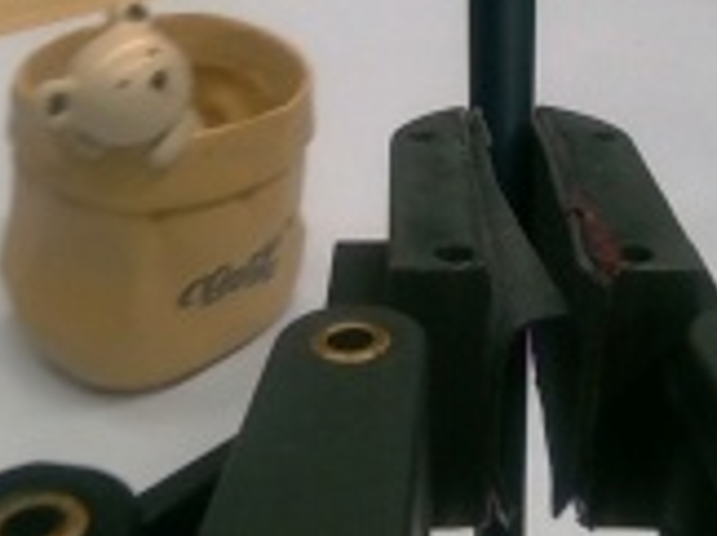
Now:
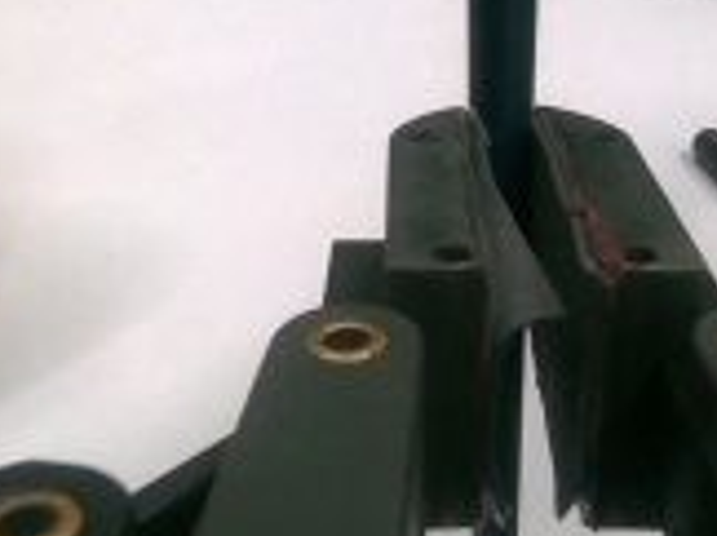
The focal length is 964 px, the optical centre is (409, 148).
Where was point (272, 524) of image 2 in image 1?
on the gripper
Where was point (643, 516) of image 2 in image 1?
on the gripper
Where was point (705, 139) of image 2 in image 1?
out of view
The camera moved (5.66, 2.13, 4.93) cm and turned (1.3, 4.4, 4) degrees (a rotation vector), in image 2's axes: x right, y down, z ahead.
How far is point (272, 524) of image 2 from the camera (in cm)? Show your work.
Match in image 1: it moves with the camera, so can't triangulate
Estimated depth ≈ 5.4 cm
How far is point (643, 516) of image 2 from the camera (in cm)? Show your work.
Match in image 1: it moves with the camera, so can't triangulate
Estimated depth ≈ 8.3 cm
